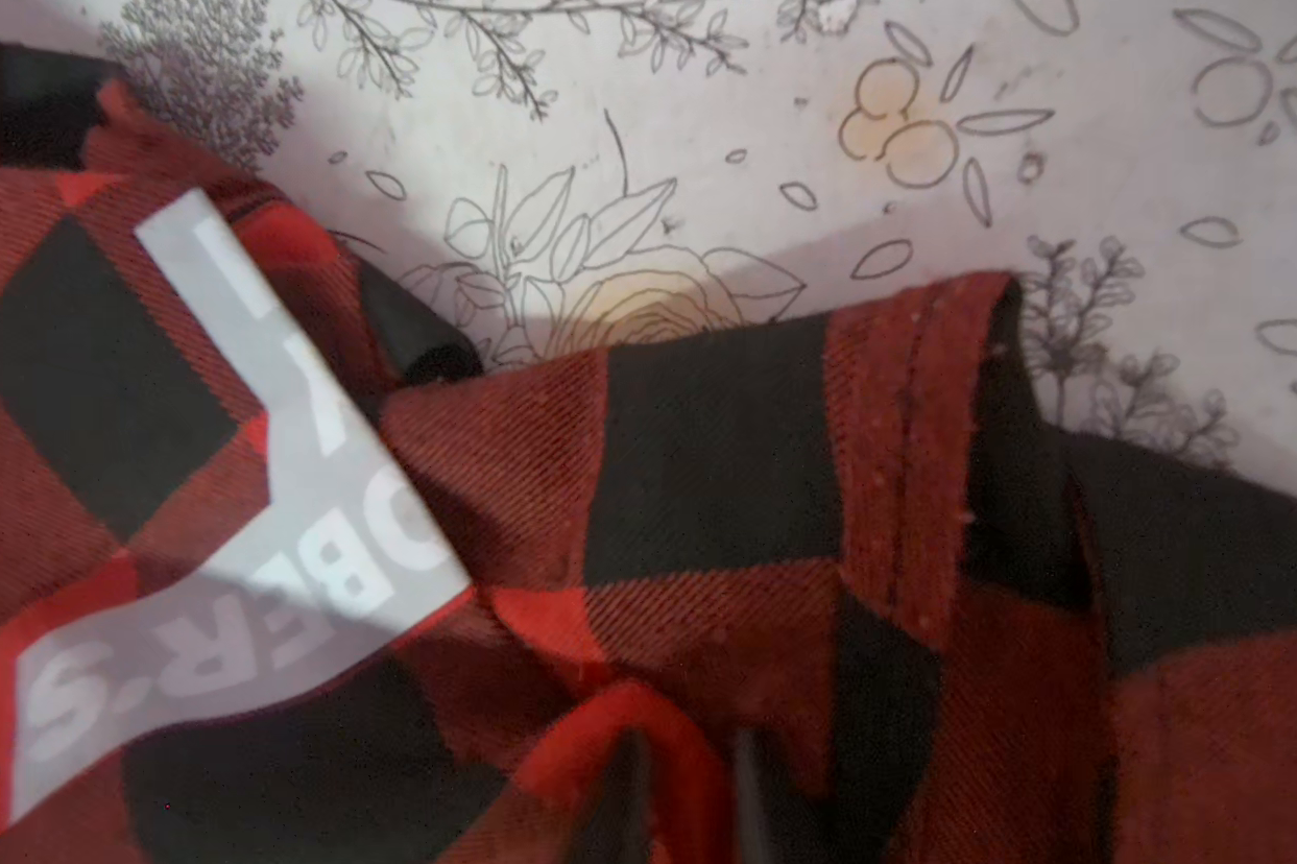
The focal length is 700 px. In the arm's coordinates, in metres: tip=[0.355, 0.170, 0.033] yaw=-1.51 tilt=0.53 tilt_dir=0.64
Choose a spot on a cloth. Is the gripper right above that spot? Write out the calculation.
Cloth: at (26, 469)
Spot straight below the gripper: (686, 773)
Gap right in the image ≈ -0.107 m
Gap up in the image ≈ 0.035 m
Image right, in the arm's axes = (cos(yaw), sin(yaw)) = (cos(-1.51), sin(-1.51)) = (0.061, -0.998)
Image up, in the arm's axes = (-sin(yaw), cos(yaw)) = (0.998, 0.061)
Move = gap right · image right + gap up · image up = -0.107 · (0.061, -0.998) + 0.035 · (0.998, 0.061) = (0.028, 0.109) m
New position = tip + move = (0.355, 0.170) + (0.028, 0.109) = (0.383, 0.279) m
Distance to move = √(0.028² + 0.109²) = 0.113 m
Lined up (within 0.02 m)? 0.113 ≥ 0.02, so no
